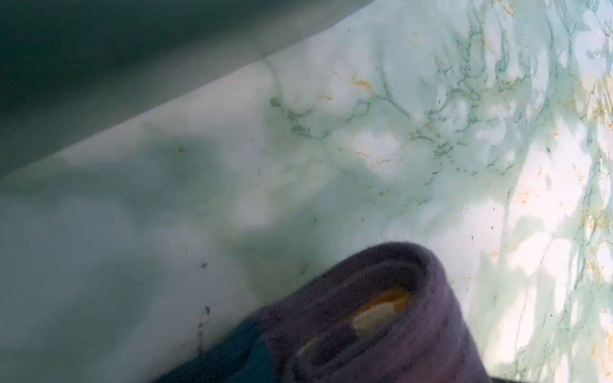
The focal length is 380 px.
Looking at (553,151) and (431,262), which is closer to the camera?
(431,262)

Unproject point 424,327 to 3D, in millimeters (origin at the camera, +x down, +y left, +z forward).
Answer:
(30, -28, 86)

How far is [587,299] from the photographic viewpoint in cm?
22.6

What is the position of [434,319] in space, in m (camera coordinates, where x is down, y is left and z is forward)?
(0.029, -0.031, 0.087)

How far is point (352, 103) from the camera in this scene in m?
0.13

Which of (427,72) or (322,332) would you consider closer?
(322,332)

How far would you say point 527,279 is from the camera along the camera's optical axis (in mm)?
186

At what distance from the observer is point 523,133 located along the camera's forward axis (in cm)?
19.8

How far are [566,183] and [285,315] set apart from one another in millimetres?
215

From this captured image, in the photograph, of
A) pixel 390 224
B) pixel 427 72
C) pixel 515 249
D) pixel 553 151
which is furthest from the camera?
pixel 553 151

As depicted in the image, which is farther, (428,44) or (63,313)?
(428,44)

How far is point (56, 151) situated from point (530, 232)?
204 millimetres

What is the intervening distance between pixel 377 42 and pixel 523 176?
116 millimetres

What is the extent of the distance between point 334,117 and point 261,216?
4.1 cm

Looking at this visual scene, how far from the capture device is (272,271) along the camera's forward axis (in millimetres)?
111

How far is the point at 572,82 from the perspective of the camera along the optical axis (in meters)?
0.25

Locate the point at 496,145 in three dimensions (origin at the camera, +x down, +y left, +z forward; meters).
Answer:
(-0.022, -0.098, 0.181)

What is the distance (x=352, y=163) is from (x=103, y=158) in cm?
7.1

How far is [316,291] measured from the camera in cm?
10.9

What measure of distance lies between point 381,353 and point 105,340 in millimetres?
59

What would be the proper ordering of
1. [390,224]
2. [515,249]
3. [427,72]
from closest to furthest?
1. [390,224]
2. [427,72]
3. [515,249]

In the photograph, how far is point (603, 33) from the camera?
29.6 centimetres

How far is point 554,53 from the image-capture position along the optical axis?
23.3 cm
